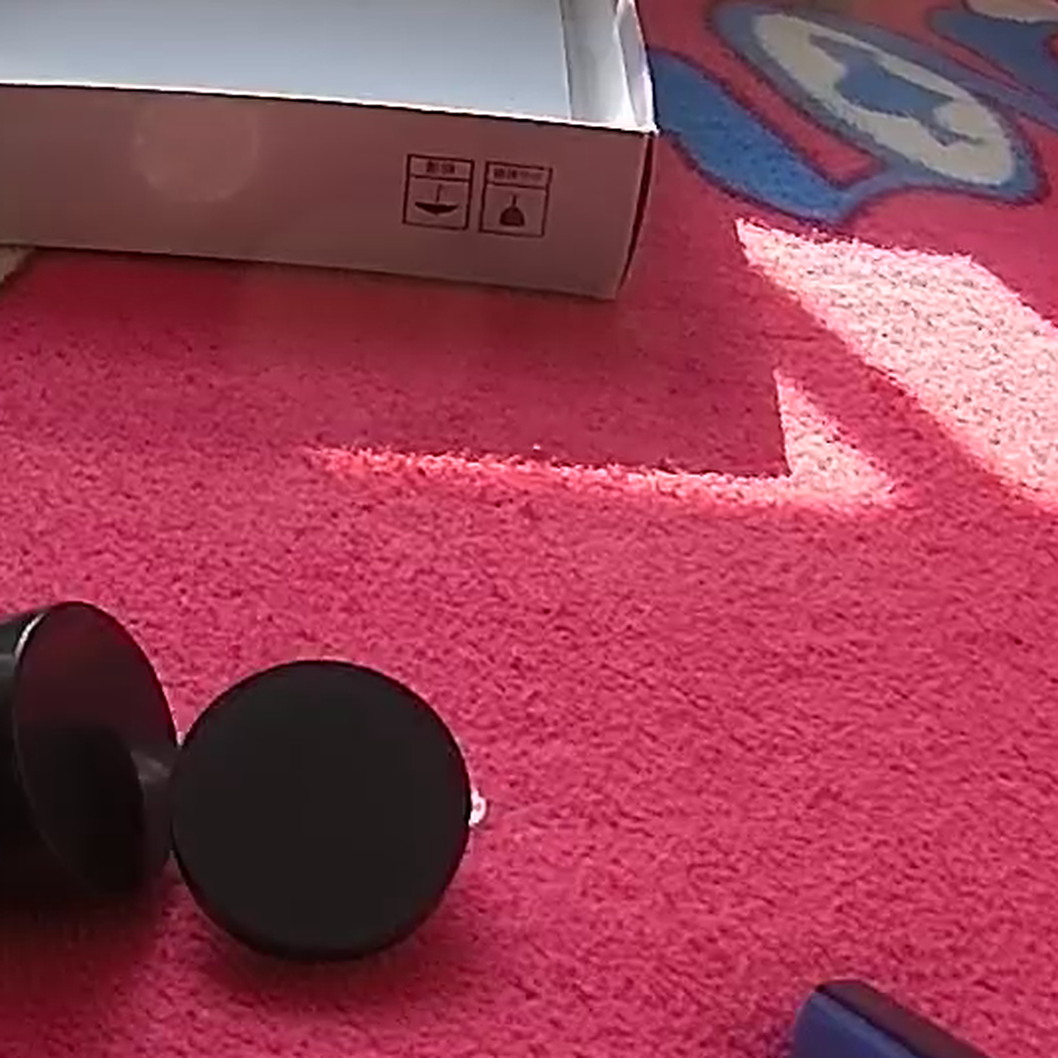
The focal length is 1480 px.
- The flat black disc at x=325, y=805: how wide, in cm? Round it.
- 3 cm.
- What's the depth to the flat black disc at x=325, y=805, in cm? Round it.
- 16 cm.
